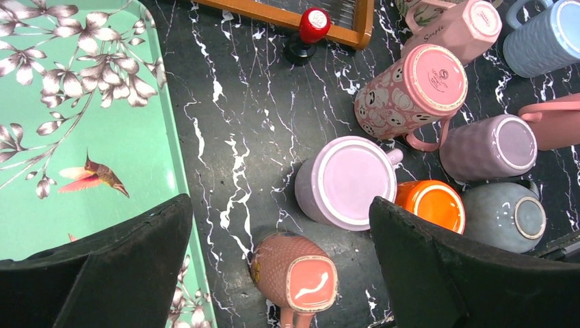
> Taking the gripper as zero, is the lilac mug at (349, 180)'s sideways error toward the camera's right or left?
right
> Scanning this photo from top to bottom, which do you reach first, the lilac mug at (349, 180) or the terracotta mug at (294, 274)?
the lilac mug
